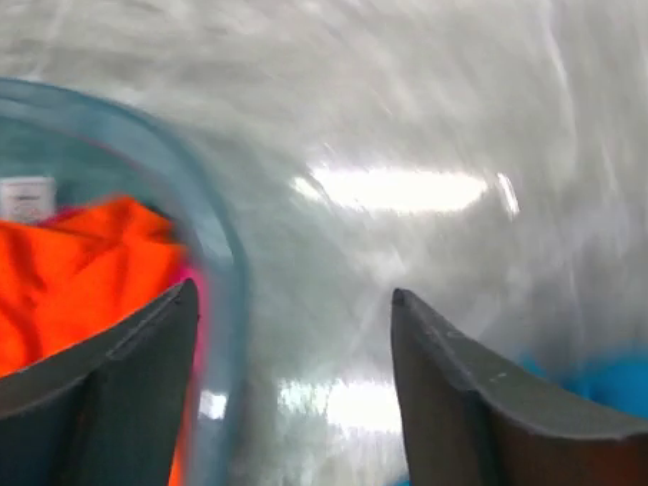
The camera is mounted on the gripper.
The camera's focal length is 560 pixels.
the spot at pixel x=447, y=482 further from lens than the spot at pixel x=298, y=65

no

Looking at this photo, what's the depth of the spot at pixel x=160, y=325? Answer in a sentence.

From where the picture was taken, the spot at pixel x=160, y=325 is about 11.5 cm away.

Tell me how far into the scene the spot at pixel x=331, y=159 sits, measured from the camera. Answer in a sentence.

Looking through the camera, the spot at pixel x=331, y=159 is about 26.7 cm away.

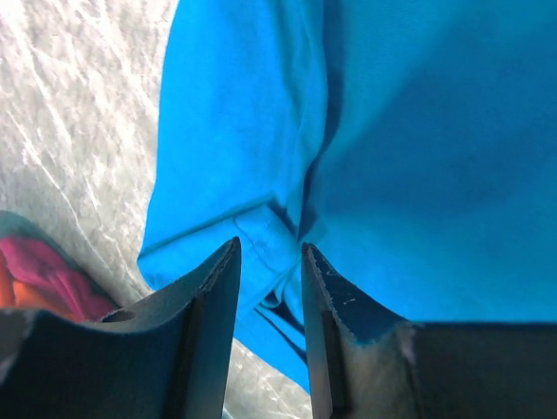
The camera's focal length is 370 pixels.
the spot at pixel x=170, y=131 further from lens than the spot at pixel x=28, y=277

no

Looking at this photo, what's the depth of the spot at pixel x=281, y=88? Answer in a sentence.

From where the picture was taken, the spot at pixel x=281, y=88 is about 14.1 cm away.

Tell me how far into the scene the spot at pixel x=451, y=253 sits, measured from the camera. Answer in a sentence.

Looking through the camera, the spot at pixel x=451, y=253 is about 15.3 cm away.

